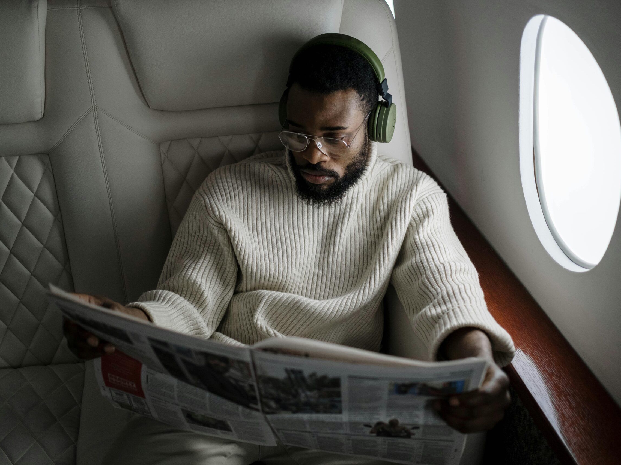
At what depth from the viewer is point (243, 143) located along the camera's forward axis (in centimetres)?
147

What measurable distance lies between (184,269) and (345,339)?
0.45 m

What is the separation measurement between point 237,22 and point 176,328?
0.77m

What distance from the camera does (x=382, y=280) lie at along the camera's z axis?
4.12ft

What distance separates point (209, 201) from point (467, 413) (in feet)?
2.64

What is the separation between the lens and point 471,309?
103 centimetres

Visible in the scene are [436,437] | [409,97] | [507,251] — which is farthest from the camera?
[409,97]

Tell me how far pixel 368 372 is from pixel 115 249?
3.14 feet

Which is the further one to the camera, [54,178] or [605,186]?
[54,178]

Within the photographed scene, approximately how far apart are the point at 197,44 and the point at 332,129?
1.36 feet

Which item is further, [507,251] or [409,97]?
[409,97]

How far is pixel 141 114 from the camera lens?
1399 mm

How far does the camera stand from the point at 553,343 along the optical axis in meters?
1.24

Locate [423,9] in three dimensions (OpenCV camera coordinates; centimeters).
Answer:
(38, -75, 171)

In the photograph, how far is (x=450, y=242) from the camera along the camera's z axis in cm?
125

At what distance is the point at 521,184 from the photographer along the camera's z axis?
4.36 ft

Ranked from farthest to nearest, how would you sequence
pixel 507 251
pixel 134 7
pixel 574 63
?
1. pixel 507 251
2. pixel 134 7
3. pixel 574 63

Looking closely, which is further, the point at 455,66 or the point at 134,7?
the point at 455,66

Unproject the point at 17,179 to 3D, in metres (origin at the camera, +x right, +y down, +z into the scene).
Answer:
(-0.79, -0.14, 1.39)

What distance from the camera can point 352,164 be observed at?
1.27 metres

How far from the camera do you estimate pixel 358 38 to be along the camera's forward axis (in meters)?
1.37

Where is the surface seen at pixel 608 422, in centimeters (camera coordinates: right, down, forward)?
(61, 39, 103)

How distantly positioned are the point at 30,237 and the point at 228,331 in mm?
612
